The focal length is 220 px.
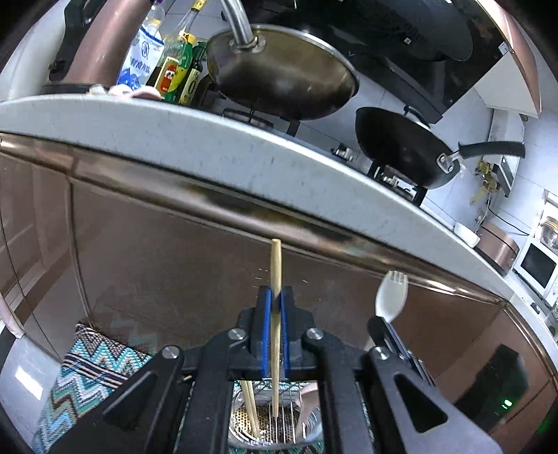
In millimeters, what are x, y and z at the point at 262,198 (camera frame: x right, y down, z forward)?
(-11, -28, 162)

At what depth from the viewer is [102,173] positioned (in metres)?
0.136

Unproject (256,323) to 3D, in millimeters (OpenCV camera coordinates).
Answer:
(-8, 38, 88)

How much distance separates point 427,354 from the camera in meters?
0.391

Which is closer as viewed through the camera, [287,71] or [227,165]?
[227,165]

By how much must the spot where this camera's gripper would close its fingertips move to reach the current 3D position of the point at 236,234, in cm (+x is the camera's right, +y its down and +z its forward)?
(-3.2, -3.6, 4.5)

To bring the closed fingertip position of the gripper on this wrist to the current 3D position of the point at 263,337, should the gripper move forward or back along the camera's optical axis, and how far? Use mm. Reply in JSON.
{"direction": "back", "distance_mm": 52}

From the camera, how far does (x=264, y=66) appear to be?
0.864 ft

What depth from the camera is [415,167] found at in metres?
0.391

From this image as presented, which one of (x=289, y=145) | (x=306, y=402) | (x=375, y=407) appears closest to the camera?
(x=375, y=407)

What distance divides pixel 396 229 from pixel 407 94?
0.736 meters

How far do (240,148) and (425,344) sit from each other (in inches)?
20.41

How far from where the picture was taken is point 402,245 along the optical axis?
193mm

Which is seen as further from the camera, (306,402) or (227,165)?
(306,402)

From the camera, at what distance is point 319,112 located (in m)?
0.377

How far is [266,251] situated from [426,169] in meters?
0.426

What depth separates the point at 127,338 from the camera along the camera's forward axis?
0.241m

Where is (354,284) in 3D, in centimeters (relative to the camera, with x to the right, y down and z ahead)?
(8.5, 5.4, 21.7)

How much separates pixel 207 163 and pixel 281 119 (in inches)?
13.88

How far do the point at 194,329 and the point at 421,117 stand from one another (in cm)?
69.2

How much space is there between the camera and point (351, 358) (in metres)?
0.068

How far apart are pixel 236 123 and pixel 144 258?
0.148m

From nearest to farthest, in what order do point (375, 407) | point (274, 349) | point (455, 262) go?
point (375, 407), point (274, 349), point (455, 262)

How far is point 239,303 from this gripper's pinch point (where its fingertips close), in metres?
0.099

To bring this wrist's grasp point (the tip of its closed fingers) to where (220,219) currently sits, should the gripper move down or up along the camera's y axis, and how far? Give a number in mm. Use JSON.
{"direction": "up", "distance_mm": 47}

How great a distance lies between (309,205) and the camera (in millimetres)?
165
